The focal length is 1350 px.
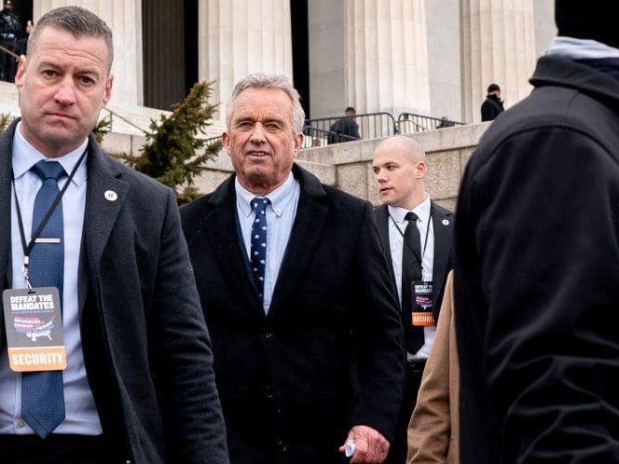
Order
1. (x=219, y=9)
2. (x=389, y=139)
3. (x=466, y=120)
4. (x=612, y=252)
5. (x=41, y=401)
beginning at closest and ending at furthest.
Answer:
1. (x=612, y=252)
2. (x=41, y=401)
3. (x=389, y=139)
4. (x=219, y=9)
5. (x=466, y=120)

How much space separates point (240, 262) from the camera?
604cm

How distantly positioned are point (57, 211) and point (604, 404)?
2.22 m

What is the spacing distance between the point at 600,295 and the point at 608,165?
253 millimetres

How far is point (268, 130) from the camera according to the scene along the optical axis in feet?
20.5

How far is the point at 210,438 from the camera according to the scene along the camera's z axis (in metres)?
4.30

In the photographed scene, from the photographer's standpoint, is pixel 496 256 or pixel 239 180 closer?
pixel 496 256

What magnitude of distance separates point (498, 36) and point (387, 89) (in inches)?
215

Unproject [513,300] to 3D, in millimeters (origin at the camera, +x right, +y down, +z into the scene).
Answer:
(375, 126, 2502)

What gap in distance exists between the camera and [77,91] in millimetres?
4245

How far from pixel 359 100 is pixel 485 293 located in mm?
27889

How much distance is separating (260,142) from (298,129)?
0.31m

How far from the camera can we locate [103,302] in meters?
4.08

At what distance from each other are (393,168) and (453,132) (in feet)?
45.0

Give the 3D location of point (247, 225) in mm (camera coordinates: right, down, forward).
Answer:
(-287, -28, 6256)

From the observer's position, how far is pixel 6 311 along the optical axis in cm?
396

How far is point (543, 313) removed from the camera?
2.45 metres

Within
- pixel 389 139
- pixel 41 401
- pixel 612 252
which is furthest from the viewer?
pixel 389 139

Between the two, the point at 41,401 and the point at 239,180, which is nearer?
the point at 41,401

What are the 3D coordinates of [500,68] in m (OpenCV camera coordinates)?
(4.76, -4.09, 33.88)

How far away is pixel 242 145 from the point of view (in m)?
6.25

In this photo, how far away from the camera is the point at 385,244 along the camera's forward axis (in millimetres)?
8242

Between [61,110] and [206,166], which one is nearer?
[61,110]
